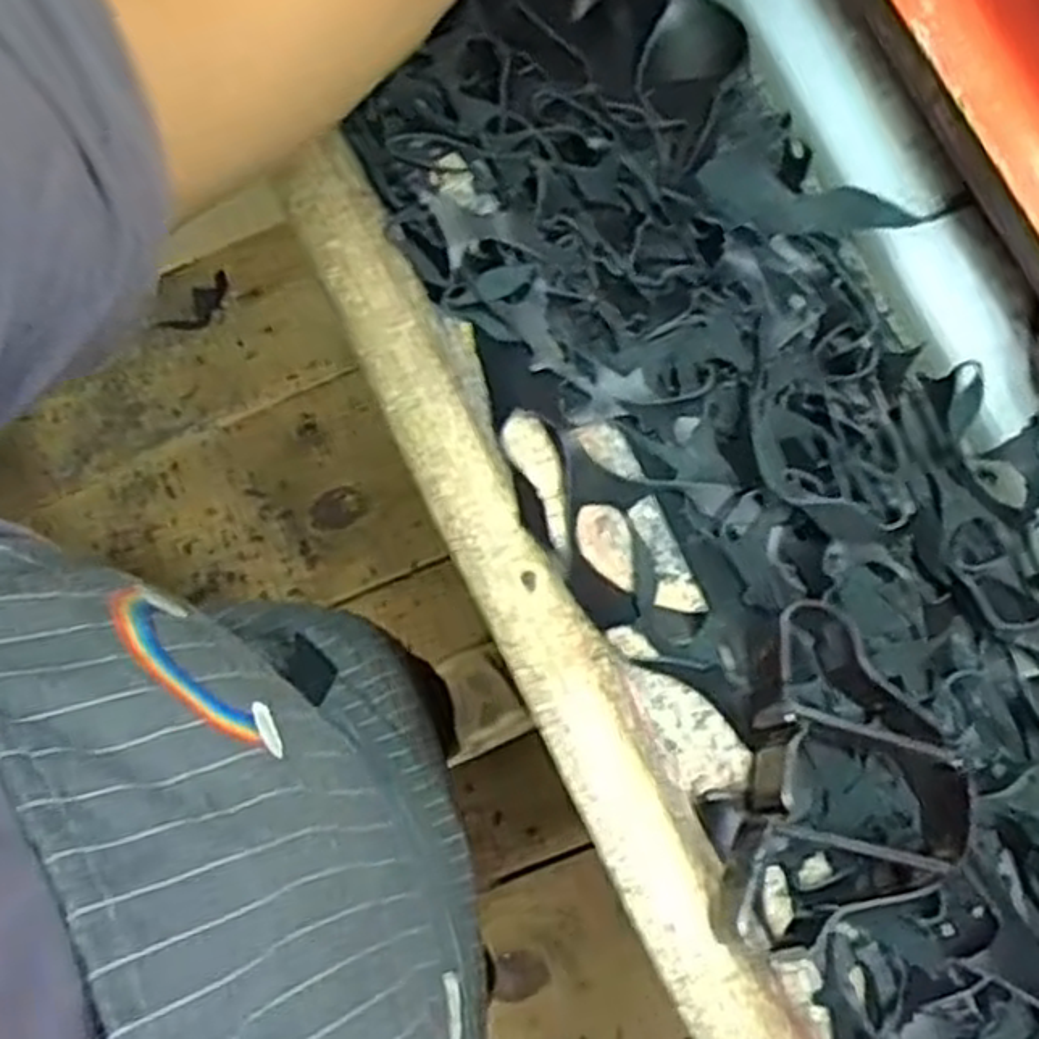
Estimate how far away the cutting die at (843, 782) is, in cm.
43.4
